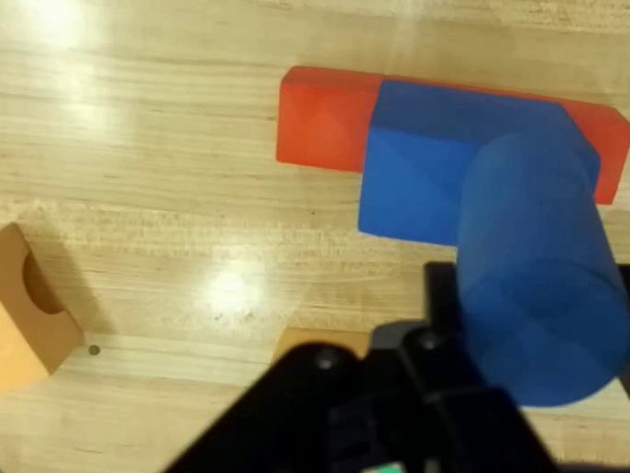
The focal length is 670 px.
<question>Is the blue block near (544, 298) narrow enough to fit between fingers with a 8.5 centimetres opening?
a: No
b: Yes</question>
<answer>b: Yes</answer>
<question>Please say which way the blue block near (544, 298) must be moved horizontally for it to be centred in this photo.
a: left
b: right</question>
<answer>a: left</answer>
